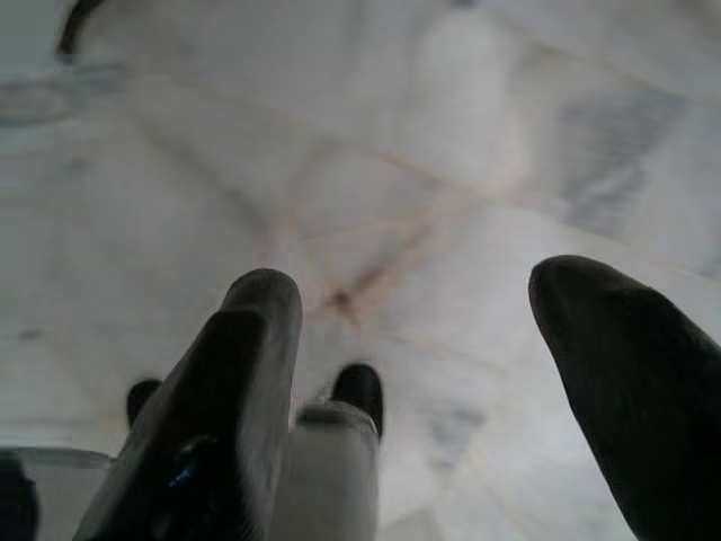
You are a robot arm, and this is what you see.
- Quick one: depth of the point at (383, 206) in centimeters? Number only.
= 63.8
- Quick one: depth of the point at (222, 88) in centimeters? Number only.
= 80.6
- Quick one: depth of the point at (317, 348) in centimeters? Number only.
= 61.3
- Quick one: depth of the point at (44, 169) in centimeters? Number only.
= 81.6
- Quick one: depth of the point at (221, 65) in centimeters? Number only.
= 81.9
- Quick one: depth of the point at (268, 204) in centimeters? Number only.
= 66.7
